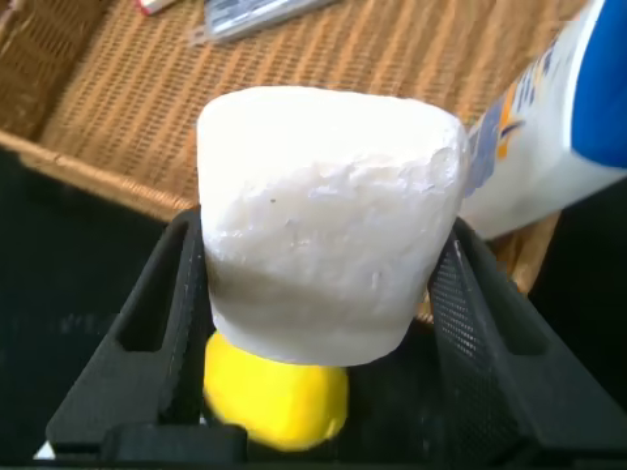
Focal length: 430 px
The real width of the white soft block is roughly 62 millimeters.
As for the yellow lemon and the white soft block, the farther away is the yellow lemon.
Relative to the camera, the blue-and-white bottle sits at a depth of 105 millimeters.
